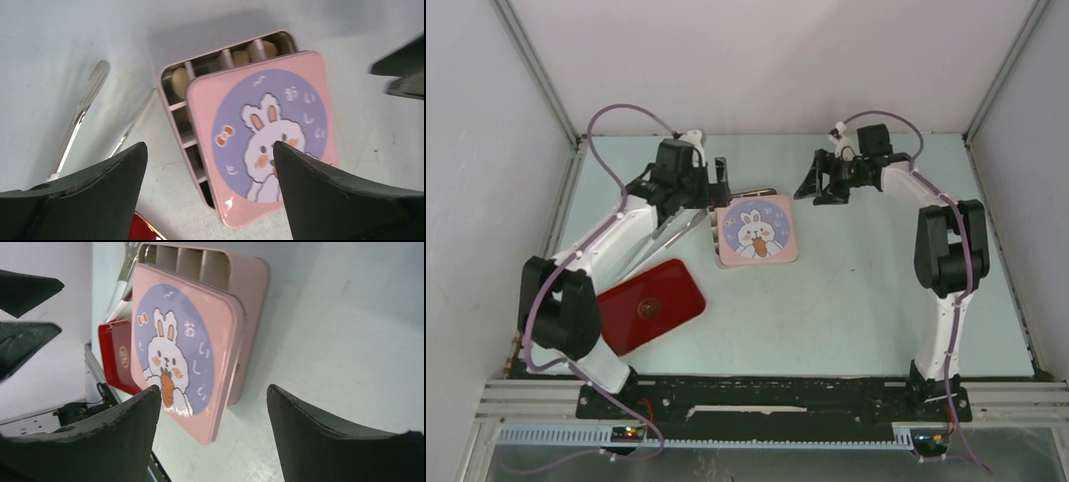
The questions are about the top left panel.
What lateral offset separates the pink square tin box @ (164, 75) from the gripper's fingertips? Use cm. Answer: left: 5.6 centimeters
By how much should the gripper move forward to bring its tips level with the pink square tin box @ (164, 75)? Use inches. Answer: 4.9 inches
